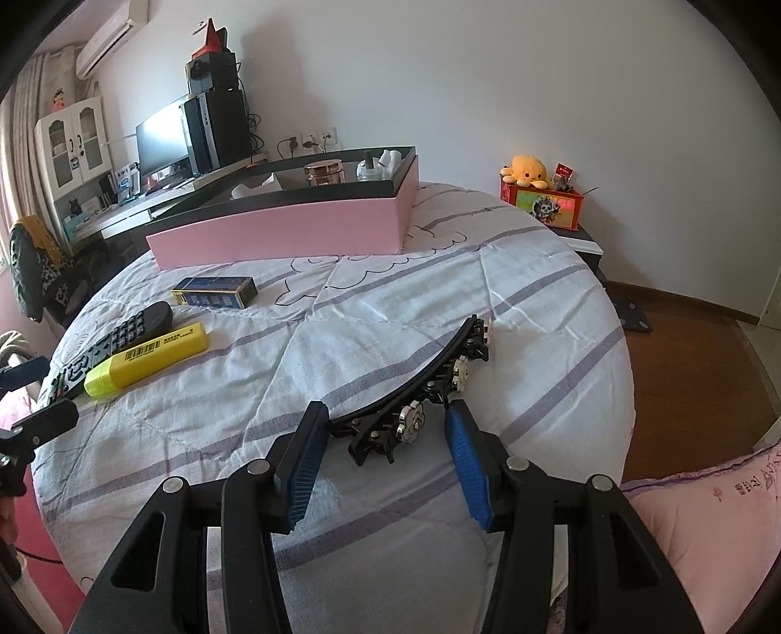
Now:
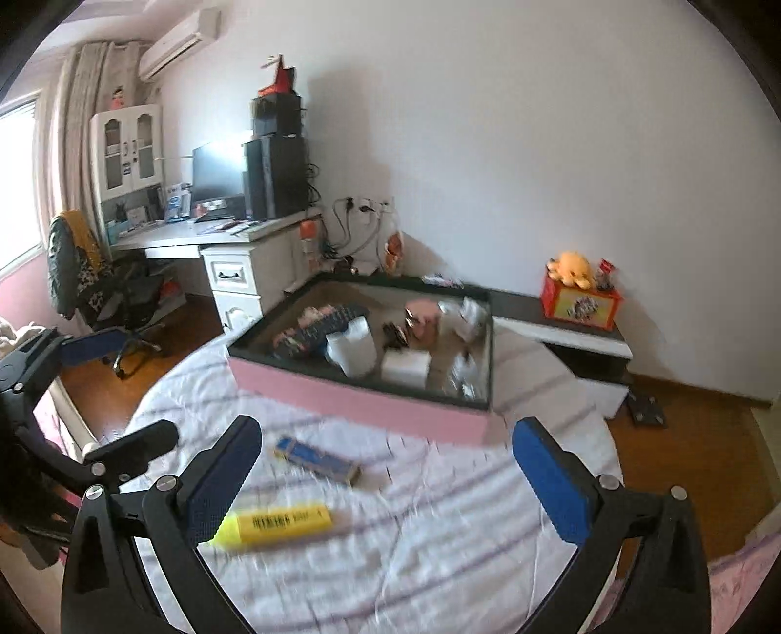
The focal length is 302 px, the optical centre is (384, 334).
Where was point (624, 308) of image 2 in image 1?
[587, 208]
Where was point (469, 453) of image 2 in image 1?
[387, 258]
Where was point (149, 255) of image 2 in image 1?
[106, 235]
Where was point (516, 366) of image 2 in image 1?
[448, 201]
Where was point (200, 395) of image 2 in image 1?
[125, 286]
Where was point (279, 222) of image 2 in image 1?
[225, 170]
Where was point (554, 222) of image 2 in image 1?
[502, 131]
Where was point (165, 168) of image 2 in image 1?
[112, 154]
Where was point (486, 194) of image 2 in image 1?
[428, 111]
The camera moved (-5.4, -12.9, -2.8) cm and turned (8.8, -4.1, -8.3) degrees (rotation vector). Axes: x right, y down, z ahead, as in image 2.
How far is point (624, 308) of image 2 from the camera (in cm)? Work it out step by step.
In image 1: (587, 208)
Lens distortion: too large to triangulate
Depth by eye ≈ 112.0 cm
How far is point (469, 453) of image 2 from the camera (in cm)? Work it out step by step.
In image 1: (387, 258)
Lens distortion: too large to triangulate
Depth by eye ≈ 25.2 cm
